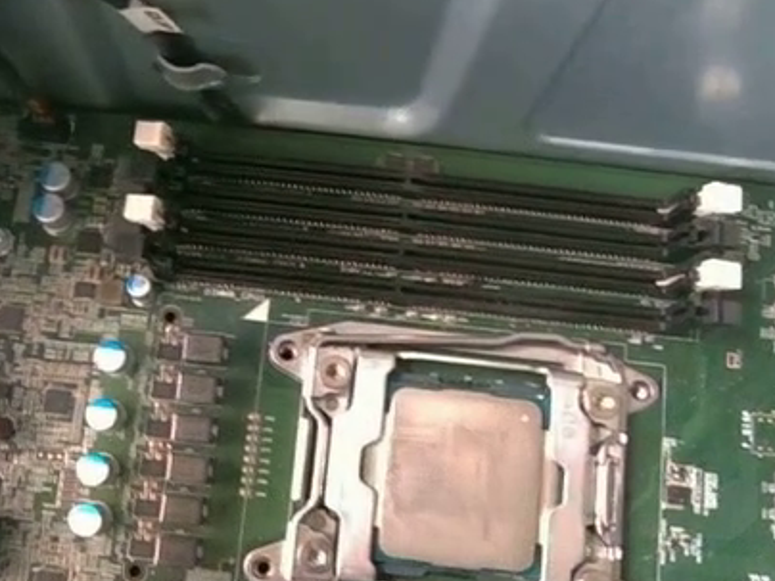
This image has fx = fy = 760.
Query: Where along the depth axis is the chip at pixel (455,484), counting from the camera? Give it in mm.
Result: Roughly 188 mm
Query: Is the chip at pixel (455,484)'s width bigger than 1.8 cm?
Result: Yes
